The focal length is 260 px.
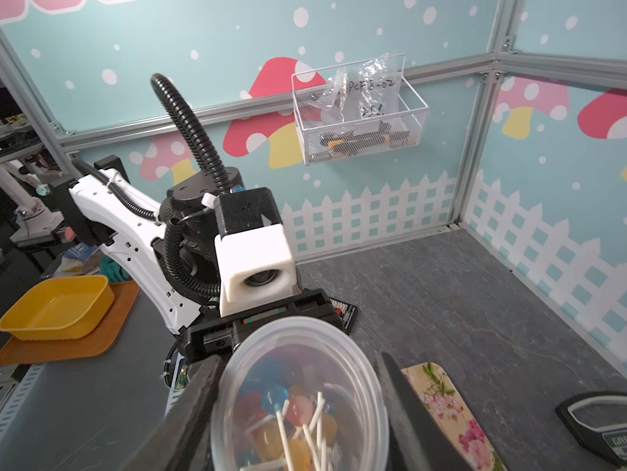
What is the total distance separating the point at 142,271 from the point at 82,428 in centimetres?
34.8

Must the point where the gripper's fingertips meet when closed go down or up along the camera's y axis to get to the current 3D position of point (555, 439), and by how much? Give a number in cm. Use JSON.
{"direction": "down", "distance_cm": 24.6}

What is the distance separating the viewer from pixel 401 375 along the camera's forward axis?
0.279ft

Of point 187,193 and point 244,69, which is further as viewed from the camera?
point 244,69

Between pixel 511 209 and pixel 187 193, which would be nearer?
pixel 187 193

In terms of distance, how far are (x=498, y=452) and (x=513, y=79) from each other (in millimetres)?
699

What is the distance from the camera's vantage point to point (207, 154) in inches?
6.41

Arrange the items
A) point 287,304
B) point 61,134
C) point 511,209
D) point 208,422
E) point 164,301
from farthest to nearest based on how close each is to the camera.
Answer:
1. point 511,209
2. point 61,134
3. point 164,301
4. point 287,304
5. point 208,422

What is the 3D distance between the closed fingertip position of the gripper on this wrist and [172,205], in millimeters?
144

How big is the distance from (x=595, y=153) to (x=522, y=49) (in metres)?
0.258

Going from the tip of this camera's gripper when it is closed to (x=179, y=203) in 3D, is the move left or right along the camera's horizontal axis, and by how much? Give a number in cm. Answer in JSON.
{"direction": "left", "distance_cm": 9.2}

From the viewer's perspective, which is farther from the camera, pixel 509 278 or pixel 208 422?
pixel 509 278

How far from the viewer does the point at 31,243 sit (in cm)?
99.2

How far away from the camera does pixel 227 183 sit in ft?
0.529

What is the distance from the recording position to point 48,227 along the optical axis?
994 millimetres

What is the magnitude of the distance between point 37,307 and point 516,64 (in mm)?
1334

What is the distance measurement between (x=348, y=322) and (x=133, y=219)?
1.544ft

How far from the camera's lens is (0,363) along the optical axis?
58.4 cm

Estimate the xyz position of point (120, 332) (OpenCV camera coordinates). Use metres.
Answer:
(-0.499, 0.232, 0.642)

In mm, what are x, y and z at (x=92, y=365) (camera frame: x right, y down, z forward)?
(-520, 284, 581)

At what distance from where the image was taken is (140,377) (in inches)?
21.85

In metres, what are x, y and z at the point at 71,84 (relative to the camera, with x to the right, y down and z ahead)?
(-0.503, -0.292, 0.496)

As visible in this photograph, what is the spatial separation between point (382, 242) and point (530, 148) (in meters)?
0.406

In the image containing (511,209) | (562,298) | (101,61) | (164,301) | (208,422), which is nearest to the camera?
(208,422)

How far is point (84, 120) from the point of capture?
53.5cm

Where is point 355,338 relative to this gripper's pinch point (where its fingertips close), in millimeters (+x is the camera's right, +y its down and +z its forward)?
(97, 163, 502)

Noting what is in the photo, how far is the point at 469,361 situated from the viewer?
54.8 cm
